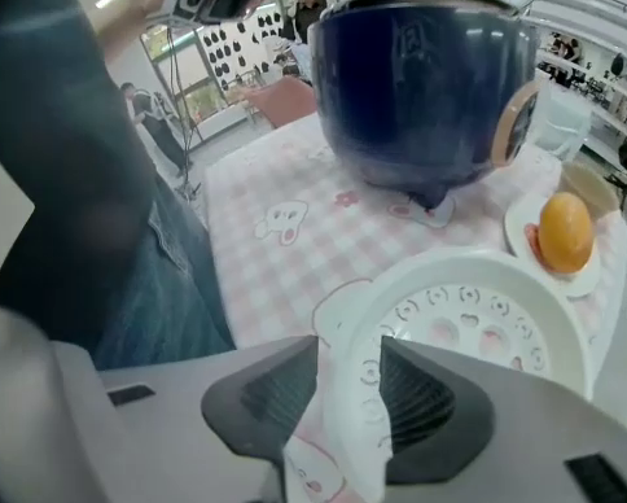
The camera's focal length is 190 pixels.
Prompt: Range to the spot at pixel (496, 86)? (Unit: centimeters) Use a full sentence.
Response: From the lens, the spot at pixel (496, 86) is about 8.3 cm away.

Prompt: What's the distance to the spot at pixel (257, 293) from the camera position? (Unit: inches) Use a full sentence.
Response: The distance from the camera to the spot at pixel (257, 293) is 9.5 in.

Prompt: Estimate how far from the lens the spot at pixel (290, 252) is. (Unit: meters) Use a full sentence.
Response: From the viewpoint of this photo, the spot at pixel (290, 252) is 0.259 m away.

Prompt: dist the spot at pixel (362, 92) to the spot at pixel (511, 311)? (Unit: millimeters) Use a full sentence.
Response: The spot at pixel (362, 92) and the spot at pixel (511, 311) sit about 254 mm from each other.

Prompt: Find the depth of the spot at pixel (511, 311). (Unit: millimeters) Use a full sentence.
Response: Seen from the camera, the spot at pixel (511, 311) lies at a depth of 126 mm.

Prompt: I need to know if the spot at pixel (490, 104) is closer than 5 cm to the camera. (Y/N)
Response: N

